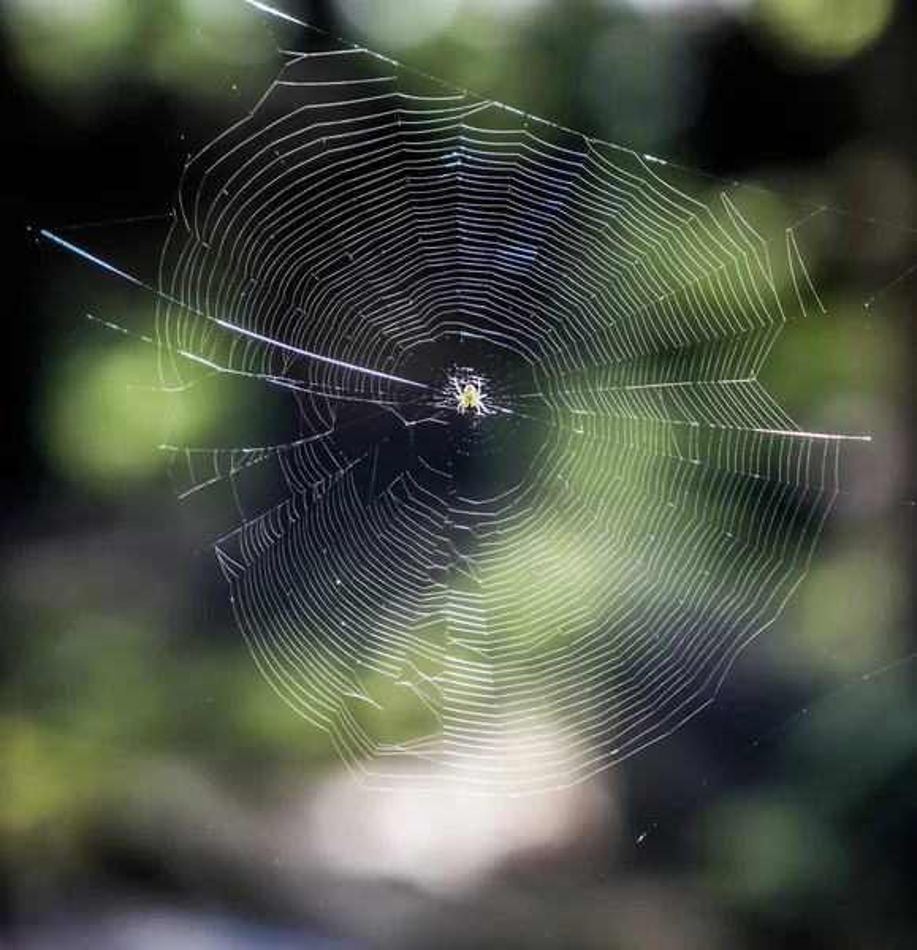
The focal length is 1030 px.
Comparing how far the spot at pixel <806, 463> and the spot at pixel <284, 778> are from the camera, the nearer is the spot at pixel <806, 463>.
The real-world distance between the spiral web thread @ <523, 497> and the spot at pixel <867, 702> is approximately 11.2 centimeters.
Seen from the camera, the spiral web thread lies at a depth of 31.6 centimeters.
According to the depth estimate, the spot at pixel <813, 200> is 26.8 centimeters from the camera.
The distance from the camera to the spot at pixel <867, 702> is 28.1 centimeters.
